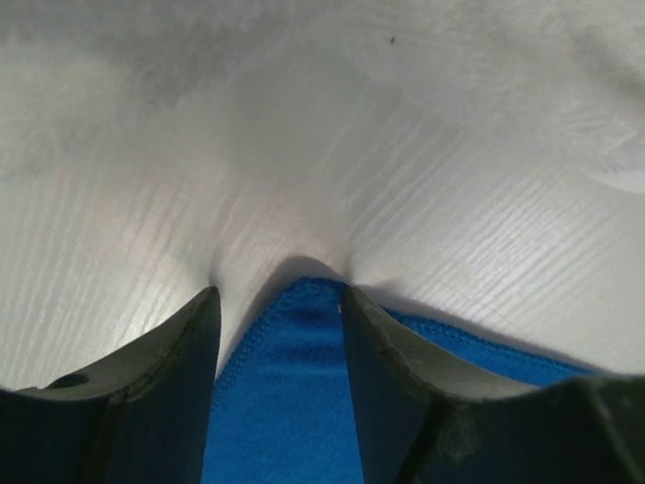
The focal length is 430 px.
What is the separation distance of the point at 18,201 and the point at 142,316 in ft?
0.18

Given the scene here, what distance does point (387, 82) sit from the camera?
100 millimetres

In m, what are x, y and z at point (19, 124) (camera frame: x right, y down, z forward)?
(-0.059, -0.023, 0.078)

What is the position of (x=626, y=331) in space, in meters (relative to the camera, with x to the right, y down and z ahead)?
(0.114, 0.034, 0.172)

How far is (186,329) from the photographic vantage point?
3.95 inches

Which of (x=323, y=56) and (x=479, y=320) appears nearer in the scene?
(x=323, y=56)

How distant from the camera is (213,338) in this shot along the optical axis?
0.13 metres

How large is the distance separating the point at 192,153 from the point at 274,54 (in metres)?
0.03

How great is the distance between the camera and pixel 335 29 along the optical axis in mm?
93

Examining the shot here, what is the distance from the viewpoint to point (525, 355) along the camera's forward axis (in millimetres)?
175

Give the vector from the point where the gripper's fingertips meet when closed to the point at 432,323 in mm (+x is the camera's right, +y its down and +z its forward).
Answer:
(54, 11, 12)

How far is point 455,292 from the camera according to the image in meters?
0.15

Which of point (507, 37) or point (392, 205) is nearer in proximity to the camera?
point (507, 37)

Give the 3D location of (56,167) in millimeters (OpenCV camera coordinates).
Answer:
(-75, -21, 115)

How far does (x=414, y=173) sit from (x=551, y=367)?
0.357 ft

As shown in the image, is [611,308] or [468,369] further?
[611,308]

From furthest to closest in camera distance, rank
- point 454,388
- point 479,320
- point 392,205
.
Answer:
1. point 479,320
2. point 392,205
3. point 454,388

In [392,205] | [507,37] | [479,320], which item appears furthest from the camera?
[479,320]

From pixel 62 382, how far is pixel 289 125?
0.260 ft

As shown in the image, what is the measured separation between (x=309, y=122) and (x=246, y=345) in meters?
0.09

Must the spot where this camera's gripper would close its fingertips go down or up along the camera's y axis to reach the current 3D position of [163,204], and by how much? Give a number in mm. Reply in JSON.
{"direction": "up", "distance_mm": 30}

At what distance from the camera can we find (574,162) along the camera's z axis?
0.352ft

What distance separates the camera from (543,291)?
157 mm

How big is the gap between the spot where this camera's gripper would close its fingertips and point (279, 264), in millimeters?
13

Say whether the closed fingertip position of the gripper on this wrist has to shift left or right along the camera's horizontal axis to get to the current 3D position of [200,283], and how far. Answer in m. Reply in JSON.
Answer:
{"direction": "left", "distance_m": 0.027}

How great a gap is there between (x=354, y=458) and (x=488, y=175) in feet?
0.48

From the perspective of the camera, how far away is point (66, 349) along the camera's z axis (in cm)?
15.7
